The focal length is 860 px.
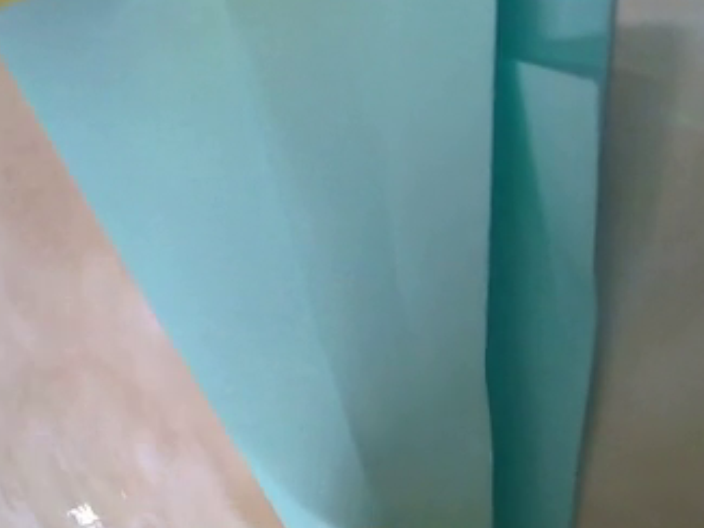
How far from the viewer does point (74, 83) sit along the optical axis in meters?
0.12

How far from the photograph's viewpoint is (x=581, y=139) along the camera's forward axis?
0.08m

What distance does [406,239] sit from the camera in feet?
0.29

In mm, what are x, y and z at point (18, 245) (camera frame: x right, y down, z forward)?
(-57, -3, 142)

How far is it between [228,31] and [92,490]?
85 millimetres

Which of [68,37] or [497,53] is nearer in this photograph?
[497,53]

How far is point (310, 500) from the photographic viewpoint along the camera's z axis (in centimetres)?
10.8

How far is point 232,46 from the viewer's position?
0.327 feet

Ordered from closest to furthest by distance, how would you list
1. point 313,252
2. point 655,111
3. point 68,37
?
point 655,111
point 313,252
point 68,37

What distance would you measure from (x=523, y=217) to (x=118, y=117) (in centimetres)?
6.2

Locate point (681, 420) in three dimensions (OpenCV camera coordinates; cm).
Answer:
(2.8, 1.4, 7.6)

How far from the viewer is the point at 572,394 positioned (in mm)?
82

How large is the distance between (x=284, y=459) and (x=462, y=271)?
3.9cm

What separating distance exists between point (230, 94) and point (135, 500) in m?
0.07

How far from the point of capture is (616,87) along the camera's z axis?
0.07 meters

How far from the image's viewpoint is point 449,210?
8.6 cm

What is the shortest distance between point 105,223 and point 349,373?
48 millimetres

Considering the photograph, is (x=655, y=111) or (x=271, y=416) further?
(x=271, y=416)

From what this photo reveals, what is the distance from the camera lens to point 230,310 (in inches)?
4.34

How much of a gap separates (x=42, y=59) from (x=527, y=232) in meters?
0.08

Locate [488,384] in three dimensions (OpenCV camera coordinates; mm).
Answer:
(14, 12, 87)

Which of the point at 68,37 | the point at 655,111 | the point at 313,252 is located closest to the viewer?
the point at 655,111
